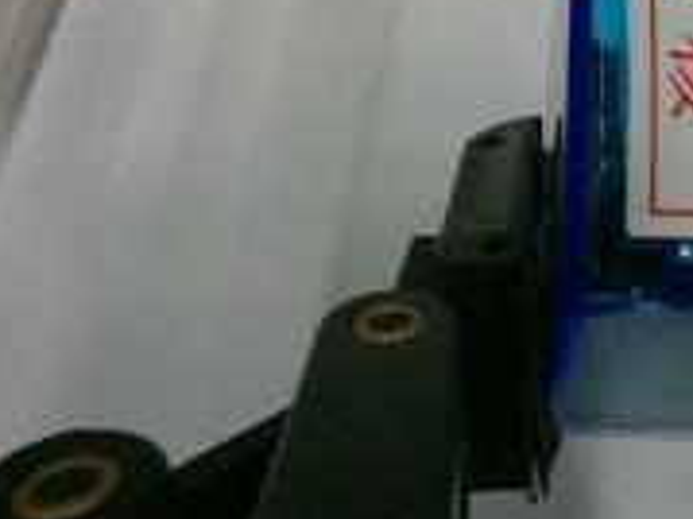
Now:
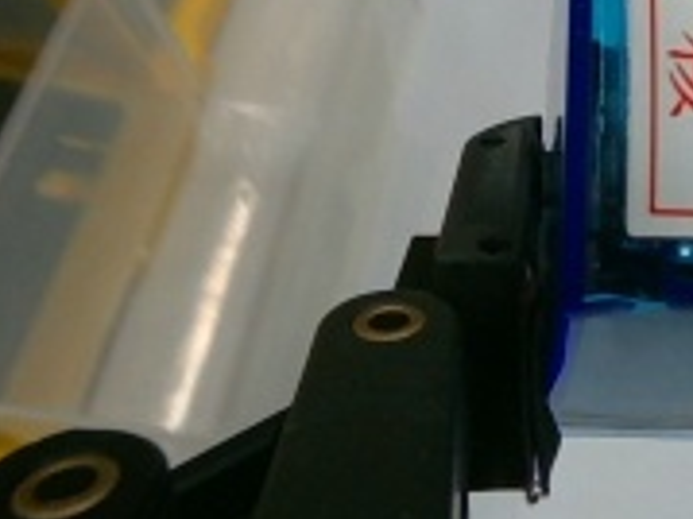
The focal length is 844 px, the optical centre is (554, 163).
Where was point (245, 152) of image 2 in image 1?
out of view
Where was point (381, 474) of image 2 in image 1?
on the gripper
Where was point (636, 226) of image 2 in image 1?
moved
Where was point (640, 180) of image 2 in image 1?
moved
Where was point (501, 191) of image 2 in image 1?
on the gripper
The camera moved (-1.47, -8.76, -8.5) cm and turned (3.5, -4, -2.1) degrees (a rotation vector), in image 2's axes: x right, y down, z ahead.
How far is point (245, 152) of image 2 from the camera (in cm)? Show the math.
In image 1: out of view, so can't triangulate
Estimated depth ≈ 29.6 cm
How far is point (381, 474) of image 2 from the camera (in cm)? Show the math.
In image 1: it moves with the camera, so can't triangulate
Estimated depth ≈ 5.7 cm
